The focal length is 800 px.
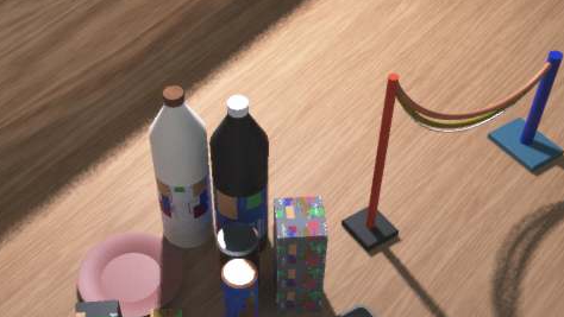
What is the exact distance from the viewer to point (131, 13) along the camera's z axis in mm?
1534

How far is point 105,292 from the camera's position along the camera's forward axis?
49.90 inches

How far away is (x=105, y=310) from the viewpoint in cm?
116.4

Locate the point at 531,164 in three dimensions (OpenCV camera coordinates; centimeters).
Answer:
(43.9, 1.2, 146.6)

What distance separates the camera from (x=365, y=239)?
1341mm

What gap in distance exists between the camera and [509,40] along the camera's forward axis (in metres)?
1.73

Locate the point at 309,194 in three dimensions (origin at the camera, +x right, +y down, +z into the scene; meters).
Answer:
(0.049, 0.064, 1.429)

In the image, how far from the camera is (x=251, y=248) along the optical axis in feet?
3.90

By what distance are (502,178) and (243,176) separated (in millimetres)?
528

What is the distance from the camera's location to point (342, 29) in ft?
5.78

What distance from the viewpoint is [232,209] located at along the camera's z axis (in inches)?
48.68

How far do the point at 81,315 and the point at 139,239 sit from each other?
211 millimetres

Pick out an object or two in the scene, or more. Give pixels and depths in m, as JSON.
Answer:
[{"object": "bottle", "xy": [240, 170], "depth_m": 1.171}]

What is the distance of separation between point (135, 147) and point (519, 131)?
0.71 metres
